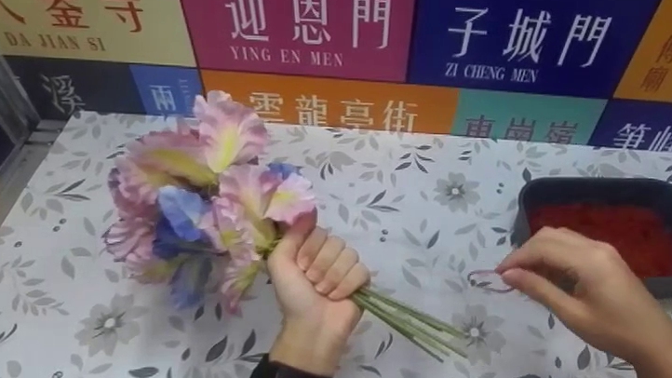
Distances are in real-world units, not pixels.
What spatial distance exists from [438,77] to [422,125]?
0.285ft

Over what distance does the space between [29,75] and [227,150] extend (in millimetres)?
491

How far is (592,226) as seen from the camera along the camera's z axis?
0.622 metres

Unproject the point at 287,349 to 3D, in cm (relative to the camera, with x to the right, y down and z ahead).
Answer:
(-4.0, 13.3, 40.4)

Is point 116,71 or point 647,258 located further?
point 116,71

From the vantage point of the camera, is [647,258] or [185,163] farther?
[647,258]

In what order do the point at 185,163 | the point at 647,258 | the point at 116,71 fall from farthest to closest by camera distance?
1. the point at 116,71
2. the point at 647,258
3. the point at 185,163

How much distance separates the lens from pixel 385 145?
76.5 centimetres

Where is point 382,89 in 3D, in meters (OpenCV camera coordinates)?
(0.070, -0.147, 0.743)

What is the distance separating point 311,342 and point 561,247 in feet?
0.710

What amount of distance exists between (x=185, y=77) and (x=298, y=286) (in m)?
0.464

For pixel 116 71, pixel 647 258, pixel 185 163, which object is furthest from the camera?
pixel 116 71

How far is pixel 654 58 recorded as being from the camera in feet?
2.143

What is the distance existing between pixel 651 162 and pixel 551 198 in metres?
0.234

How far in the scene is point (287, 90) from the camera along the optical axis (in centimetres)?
76.4

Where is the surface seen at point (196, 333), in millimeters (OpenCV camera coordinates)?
(-157, 164, 561)

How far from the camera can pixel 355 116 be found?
0.773 m

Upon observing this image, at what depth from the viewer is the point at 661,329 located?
0.326 meters

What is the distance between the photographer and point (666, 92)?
682mm

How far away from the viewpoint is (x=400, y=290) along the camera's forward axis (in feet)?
1.937

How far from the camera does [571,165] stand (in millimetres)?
738

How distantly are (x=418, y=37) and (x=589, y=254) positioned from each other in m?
0.417
